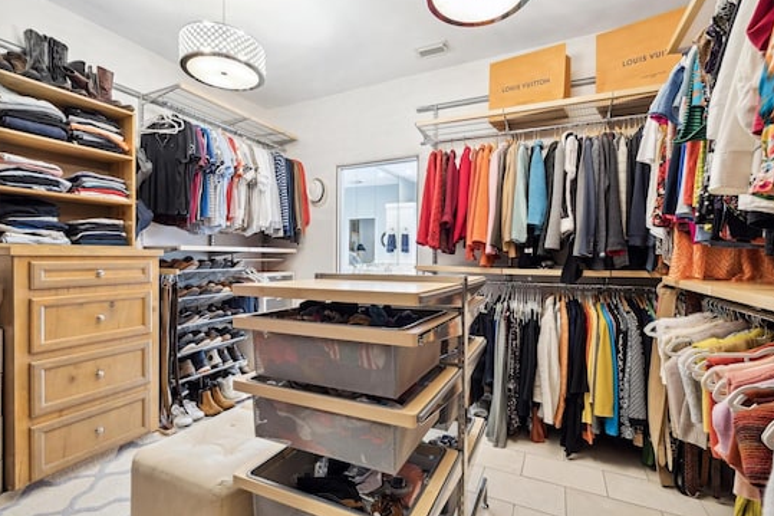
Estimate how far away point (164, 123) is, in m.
2.678
